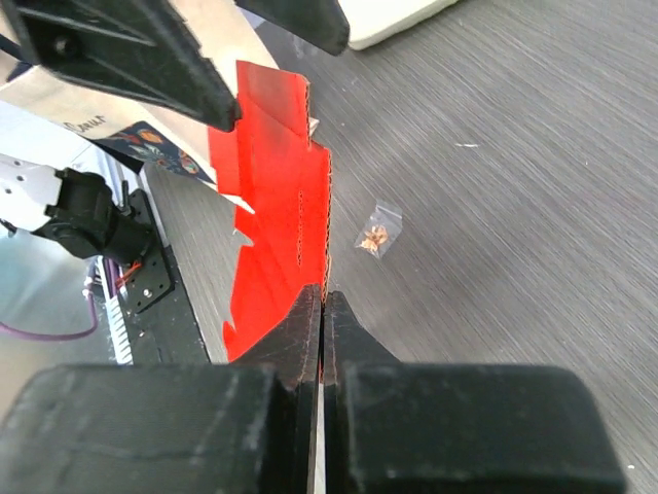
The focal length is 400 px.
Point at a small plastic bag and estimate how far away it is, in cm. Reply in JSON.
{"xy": [382, 228], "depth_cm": 43.1}
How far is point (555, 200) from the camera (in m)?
0.37
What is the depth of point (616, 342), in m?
0.31
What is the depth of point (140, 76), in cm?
15.2
